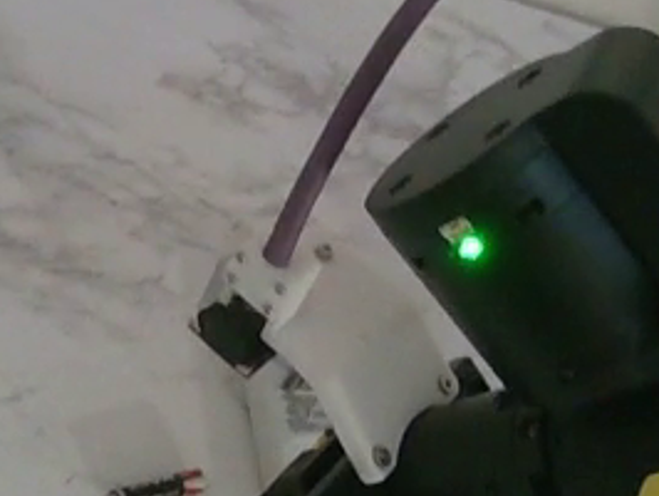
| the batteries at (154, 489) depth (from camera) | 38.4 centimetres |
| the spot at pixel (491, 169) observed depth | 20.4 centimetres |
| lens-to-spot at pixel (244, 269) distance | 28.6 centimetres |
| the spot at pixel (78, 363) distance from lens | 40.4 centimetres |
| measured distance the spot at pixel (491, 169) to the batteries at (154, 489) | 23.5 centimetres |
| distance from the spot at pixel (92, 281) to the spot at pixel (78, 363) | 4.3 centimetres |
| line length the spot at pixel (239, 187) to the spot at pixel (244, 269) | 23.5 centimetres |
| deeper of the spot at pixel (241, 338) and the spot at pixel (239, 187) | the spot at pixel (239, 187) |
